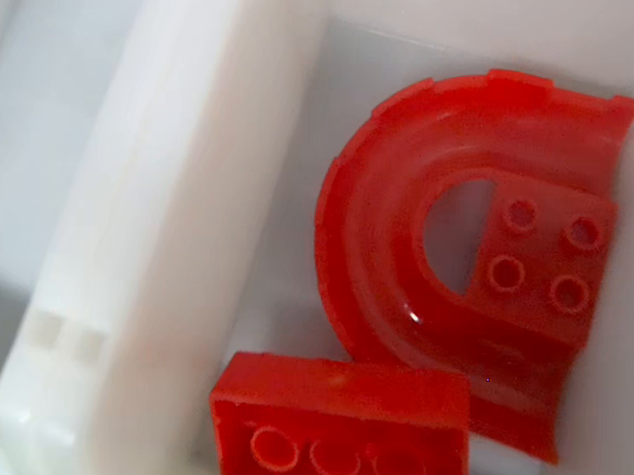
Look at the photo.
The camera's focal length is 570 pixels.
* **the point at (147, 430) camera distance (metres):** 0.135
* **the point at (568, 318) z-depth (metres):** 0.154
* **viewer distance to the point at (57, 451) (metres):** 0.106
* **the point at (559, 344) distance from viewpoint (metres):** 0.152
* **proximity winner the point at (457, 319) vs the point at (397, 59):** point at (457, 319)
